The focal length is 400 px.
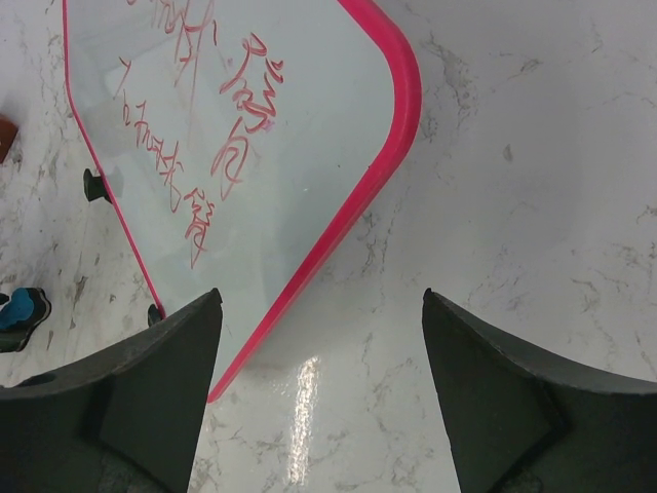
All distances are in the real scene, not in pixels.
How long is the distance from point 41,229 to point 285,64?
1.393 feet

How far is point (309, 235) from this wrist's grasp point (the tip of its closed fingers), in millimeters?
26

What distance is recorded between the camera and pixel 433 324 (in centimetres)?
13.4

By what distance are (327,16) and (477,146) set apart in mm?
179

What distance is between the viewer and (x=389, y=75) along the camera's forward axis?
109 millimetres

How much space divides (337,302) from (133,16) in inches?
8.74

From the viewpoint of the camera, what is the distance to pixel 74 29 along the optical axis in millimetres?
333

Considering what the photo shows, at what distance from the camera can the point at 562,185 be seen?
0.246m

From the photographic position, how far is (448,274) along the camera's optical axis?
26.7 centimetres

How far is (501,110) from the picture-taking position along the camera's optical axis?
26.6cm

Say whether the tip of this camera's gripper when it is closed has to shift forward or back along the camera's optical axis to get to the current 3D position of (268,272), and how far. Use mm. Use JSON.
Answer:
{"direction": "forward", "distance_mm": 32}

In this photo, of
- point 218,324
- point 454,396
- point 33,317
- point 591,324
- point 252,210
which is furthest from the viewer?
point 33,317

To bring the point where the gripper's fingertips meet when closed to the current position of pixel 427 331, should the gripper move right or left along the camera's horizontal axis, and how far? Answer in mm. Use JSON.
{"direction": "right", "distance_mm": 38}

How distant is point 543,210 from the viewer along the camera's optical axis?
24.9cm

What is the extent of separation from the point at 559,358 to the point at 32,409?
9.6 centimetres

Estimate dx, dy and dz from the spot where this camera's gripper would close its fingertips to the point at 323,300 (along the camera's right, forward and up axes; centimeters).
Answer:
(0.0, 15.0, -1.8)

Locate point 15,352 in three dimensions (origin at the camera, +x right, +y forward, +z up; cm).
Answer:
(-33.7, 43.0, -11.4)

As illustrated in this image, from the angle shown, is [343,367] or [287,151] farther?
[343,367]

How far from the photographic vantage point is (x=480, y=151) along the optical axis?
267 millimetres

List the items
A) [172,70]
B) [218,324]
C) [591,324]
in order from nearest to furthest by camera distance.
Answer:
[218,324] → [172,70] → [591,324]

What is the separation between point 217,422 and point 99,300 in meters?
0.175

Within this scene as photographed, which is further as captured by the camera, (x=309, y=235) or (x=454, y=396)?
(x=309, y=235)

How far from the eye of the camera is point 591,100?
245 millimetres

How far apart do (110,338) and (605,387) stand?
16.05 inches

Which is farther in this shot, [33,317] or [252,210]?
[33,317]

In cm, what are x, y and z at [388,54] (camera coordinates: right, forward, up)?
(1.7, 10.8, 5.2)

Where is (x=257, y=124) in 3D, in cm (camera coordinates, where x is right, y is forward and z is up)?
(-2.8, 16.3, 5.0)
